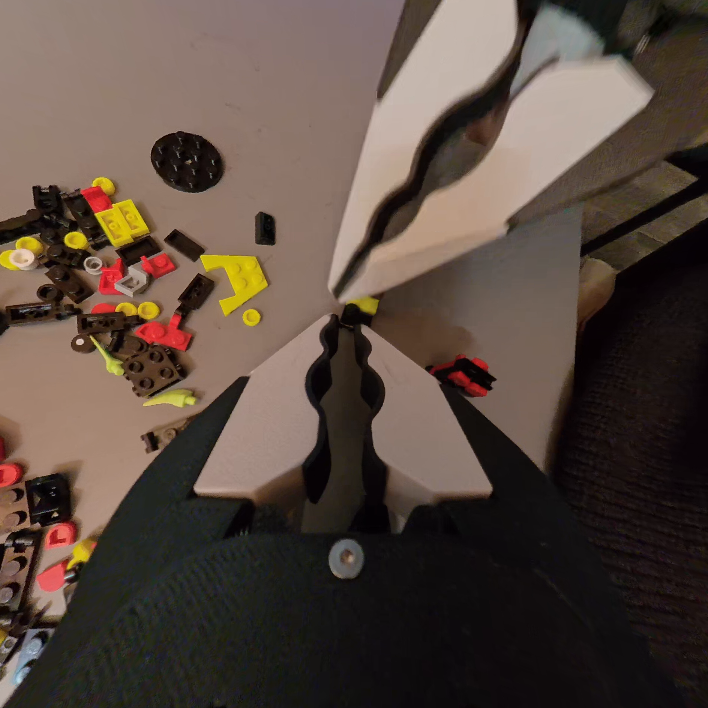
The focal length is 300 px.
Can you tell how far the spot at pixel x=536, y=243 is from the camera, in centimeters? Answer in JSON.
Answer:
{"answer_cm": 20.9}
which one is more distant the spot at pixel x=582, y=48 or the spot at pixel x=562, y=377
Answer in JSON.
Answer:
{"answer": "spot at pixel x=562, y=377"}
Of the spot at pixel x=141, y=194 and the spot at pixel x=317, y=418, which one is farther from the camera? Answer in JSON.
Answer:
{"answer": "spot at pixel x=141, y=194"}
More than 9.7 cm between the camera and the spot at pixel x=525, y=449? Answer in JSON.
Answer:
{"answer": true}
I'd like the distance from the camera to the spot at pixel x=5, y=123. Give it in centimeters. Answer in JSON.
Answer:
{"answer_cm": 13.4}
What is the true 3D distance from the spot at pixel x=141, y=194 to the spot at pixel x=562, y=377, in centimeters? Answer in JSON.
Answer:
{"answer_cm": 25.6}
